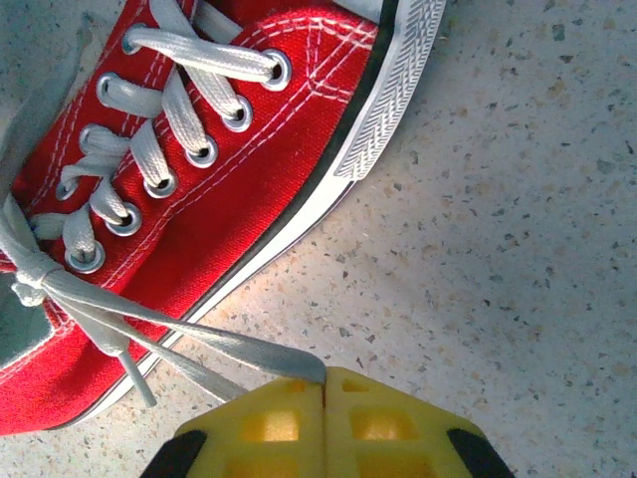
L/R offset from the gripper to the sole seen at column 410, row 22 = 2.0 cm to the right
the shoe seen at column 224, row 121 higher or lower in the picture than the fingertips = higher
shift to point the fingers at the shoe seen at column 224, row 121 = 2.8 cm to the left, 5.5 cm up
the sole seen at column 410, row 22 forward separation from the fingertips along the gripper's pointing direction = 3.8 cm
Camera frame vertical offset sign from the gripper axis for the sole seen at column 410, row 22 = up
